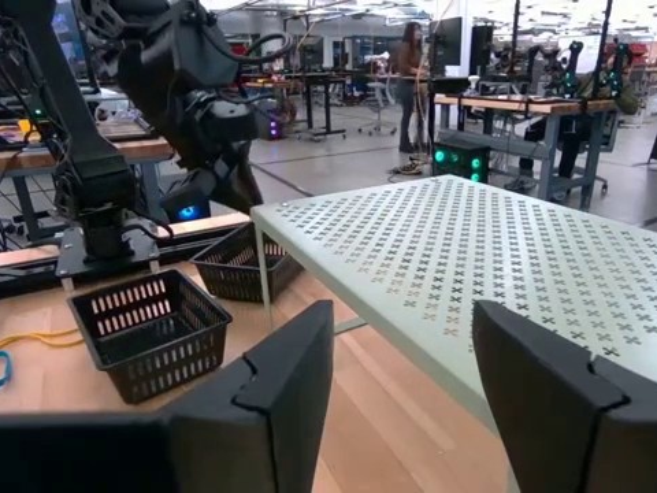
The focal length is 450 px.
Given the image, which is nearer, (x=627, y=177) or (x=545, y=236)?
(x=545, y=236)

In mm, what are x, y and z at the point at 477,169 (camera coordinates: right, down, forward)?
(1189, -619, 3455)

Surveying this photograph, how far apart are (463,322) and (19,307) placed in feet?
1.876

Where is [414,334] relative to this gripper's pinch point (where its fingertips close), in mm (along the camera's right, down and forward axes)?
(19, 23, 94)

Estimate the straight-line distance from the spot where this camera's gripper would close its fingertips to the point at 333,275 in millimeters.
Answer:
159

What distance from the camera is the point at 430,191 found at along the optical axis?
16.96 inches

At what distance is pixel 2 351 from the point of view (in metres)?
0.483

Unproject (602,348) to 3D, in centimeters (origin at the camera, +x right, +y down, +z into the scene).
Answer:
(11.8, 4.4, 18.1)

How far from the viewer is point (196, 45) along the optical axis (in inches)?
15.84

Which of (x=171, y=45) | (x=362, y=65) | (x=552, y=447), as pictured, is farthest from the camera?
(x=362, y=65)

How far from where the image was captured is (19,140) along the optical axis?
1.810 metres

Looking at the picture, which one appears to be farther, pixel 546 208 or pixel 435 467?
pixel 546 208

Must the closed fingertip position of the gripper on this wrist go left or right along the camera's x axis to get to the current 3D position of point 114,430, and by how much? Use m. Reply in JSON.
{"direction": "left", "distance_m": 0.037}

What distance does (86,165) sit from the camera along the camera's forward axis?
58.5 centimetres

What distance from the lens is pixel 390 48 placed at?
4.981 m

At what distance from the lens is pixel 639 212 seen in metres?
3.212

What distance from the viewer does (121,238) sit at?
25.64 inches

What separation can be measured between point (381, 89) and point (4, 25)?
5073 mm

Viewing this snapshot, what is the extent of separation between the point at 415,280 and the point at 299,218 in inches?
5.63

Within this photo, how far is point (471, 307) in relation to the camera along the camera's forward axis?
22.2 centimetres

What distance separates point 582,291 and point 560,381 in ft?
0.638

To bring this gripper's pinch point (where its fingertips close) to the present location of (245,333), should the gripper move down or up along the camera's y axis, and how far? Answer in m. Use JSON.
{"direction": "down", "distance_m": 0.076}

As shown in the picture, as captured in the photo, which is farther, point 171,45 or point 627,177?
point 627,177

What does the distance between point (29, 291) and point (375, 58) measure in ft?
16.308

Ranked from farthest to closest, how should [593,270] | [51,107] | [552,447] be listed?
[51,107], [593,270], [552,447]

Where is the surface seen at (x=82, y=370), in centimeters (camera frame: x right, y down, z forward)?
(-23.4, 11.9, 44.7)

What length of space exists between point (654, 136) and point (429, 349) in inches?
245.54
